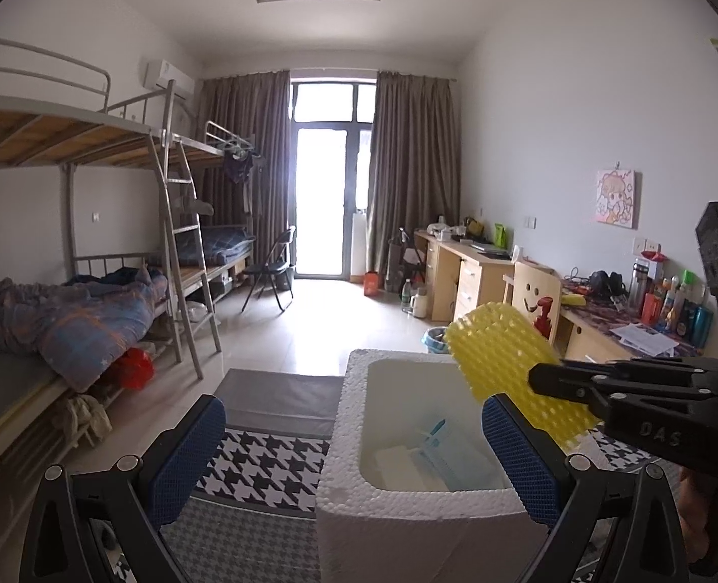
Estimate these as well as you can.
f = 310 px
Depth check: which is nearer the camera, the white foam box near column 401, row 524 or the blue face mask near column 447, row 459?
The white foam box.
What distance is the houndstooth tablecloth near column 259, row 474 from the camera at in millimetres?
Roughly 302 millimetres.
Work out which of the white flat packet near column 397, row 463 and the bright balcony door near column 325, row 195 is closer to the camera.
The white flat packet.
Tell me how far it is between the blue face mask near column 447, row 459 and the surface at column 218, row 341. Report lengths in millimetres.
Roughly 2112 millimetres.
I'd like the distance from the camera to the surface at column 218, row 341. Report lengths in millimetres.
Roughly 2050 millimetres.
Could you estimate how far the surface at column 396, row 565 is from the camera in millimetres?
Roughly 127 millimetres.
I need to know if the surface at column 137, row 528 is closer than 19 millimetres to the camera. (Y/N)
N.
